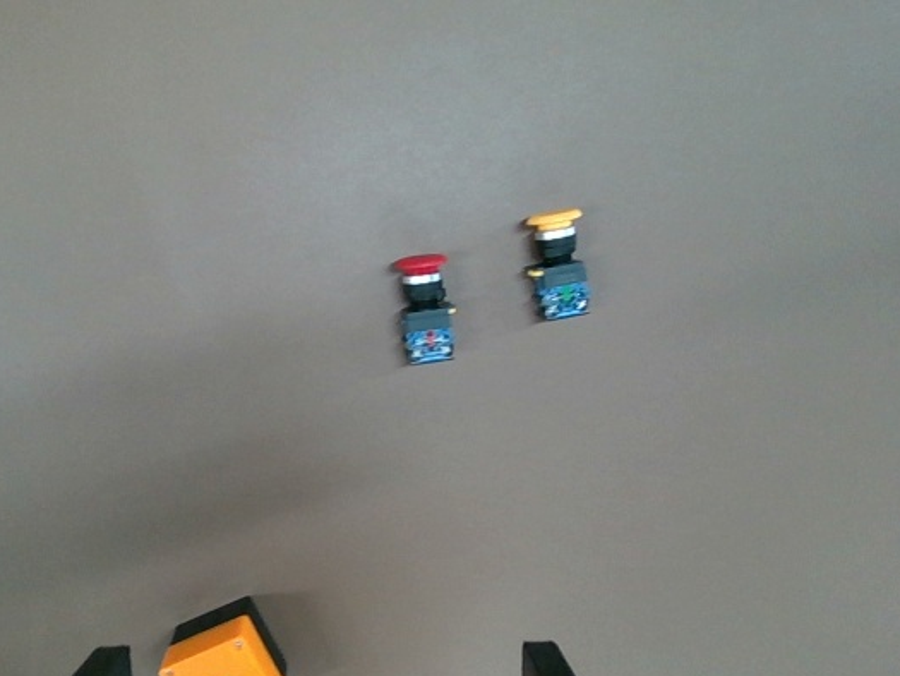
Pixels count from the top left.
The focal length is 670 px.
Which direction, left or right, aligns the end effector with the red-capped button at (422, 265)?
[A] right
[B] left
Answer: A
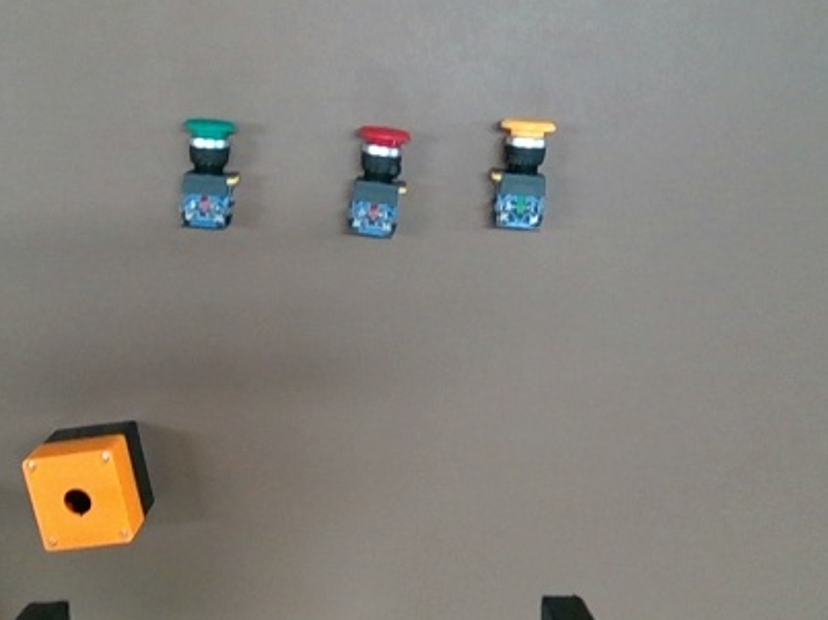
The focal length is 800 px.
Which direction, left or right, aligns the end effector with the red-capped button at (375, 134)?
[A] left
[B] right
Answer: B
